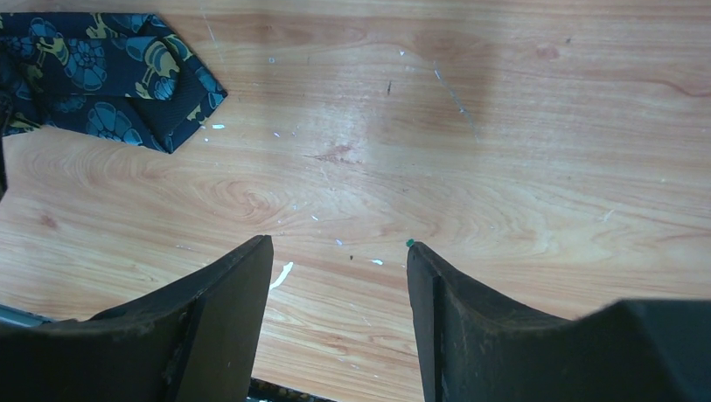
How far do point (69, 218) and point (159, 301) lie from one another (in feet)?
0.924

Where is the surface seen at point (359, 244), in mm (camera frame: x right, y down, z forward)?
(3, 26, 229)

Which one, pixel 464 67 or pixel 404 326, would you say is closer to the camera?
pixel 464 67

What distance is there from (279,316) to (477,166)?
0.176 meters

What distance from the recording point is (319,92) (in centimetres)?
19.8

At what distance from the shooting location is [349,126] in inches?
7.90

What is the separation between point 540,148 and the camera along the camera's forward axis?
0.179 meters

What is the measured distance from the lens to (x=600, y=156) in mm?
173

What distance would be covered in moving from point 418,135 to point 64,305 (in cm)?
36.7

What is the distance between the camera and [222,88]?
0.693ft

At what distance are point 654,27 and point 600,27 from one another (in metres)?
0.019

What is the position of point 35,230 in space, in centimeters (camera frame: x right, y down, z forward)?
(-27.1, 2.5, 31.2)

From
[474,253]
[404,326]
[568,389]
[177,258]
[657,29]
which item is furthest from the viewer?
[177,258]

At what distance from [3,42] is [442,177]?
27.5 centimetres

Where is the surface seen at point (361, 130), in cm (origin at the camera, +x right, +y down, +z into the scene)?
(0.3, -3.7, 19.9)

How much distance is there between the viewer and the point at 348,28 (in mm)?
181

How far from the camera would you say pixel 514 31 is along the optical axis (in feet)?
0.534

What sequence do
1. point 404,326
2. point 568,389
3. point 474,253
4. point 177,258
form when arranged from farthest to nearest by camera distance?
point 177,258 → point 404,326 → point 474,253 → point 568,389

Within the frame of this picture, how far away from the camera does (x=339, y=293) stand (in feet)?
0.817

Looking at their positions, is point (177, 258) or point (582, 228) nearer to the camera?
point (582, 228)

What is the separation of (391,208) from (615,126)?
113mm

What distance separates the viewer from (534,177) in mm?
185

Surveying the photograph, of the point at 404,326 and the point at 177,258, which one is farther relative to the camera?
the point at 177,258
